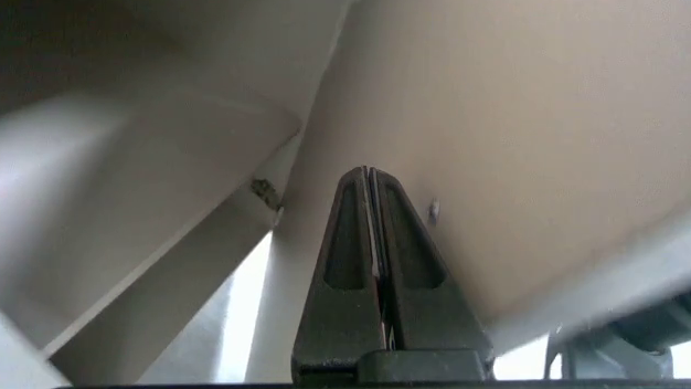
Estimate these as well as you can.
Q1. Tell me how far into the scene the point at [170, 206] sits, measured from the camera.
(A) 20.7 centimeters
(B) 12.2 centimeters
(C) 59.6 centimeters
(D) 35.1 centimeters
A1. (D) 35.1 centimeters

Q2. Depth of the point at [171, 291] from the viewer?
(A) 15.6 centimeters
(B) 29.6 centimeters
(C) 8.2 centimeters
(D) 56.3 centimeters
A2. (D) 56.3 centimeters

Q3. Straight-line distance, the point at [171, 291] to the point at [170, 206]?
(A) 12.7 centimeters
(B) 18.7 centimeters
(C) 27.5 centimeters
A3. (C) 27.5 centimeters

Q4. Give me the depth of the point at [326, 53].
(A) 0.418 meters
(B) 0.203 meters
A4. (A) 0.418 meters

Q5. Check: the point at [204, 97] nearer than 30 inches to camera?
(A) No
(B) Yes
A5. (B) Yes

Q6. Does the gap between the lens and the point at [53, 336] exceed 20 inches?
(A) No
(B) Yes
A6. (A) No

